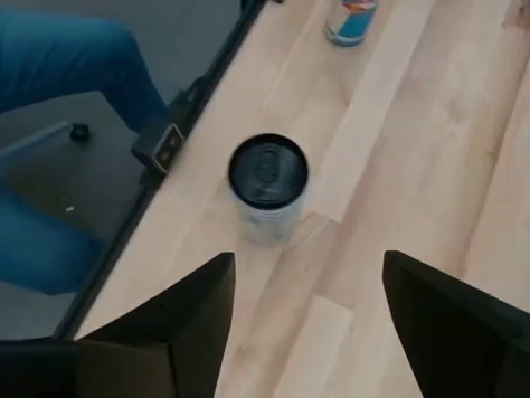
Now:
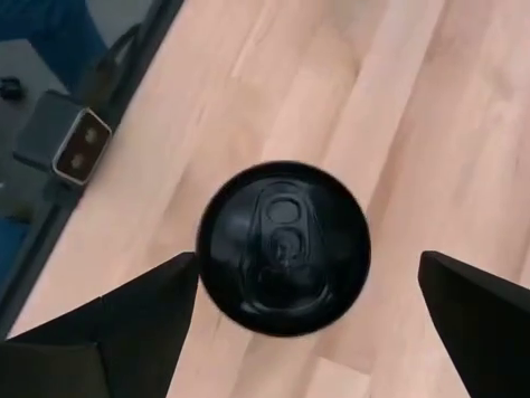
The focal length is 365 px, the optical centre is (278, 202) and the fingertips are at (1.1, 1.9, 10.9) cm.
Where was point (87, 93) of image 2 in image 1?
[173, 116]
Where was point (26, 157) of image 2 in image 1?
[138, 151]
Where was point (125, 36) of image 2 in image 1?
[195, 83]
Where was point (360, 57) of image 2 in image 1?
[350, 94]
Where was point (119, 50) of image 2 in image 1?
[190, 92]
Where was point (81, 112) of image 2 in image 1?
[170, 126]
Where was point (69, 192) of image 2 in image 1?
[155, 179]
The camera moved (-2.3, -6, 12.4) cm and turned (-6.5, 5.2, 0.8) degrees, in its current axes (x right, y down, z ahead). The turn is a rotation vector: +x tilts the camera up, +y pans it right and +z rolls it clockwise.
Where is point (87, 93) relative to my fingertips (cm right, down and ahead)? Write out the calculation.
Match in image 1: (173, 116)
Lens distortion: small
With the camera's turn undone = (173, 116) rotated by (6.5, -5.2, -0.8) degrees = (130, 69)
Parallax in x = 130 - 87 = 43 px
Pixels from centre = 130 - 278 = -148 px
Depth = (focal length × move right - pixels from centre × move ahead) / parallax = (365 × (-2.3) - (-148) × 12.4) / 43 = (-839.5 - (-1835.2)) / 43 = 995.7 / 43 = 23.2 cm
Right of the camera = (x - centre x) × depth / focal length = (87 - 278) × 23.2 / 365 = -12.1 cm
Down from the camera = (y - centre y) × depth / focal length = (93 - 202) × 23.2 / 365 = -6.9 cm
From the fingertips = (right, down, depth) - fingertips = (-12.1, -6.9, 23.2) - (1.1, 1.9, 10.9) = (-13.2, -8.8, 12.3) cm
Between the fingers? no
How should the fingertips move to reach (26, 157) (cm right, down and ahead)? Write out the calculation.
Match in image 1: (138, 151)
Lens distortion: small
With the camera's turn undone = (138, 151) rotated by (6.5, -5.2, -0.8) degrees = (94, 107)
Parallax in x = 94 - 26 = 68 px
Pixels from centre = 94 - 278 = -184 px
Depth = (focal length × move right - pixels from centre × move ahead) / parallax = (365 × (-2.3) - (-184) × 12.4) / 68 = (-839.5 - (-2281.6)) / 68 = 1442.1 / 68 = 21.2 cm
Right of the camera ≈ -14.9 cm
Down from the camera ≈ -2.7 cm
From the fingertips = (right, down, depth) - fingertips = (-14.9, -2.7, 21.2) - (1.1, 1.9, 10.9) = (-16.0, -4.6, 10.3) cm
Between the fingers? no
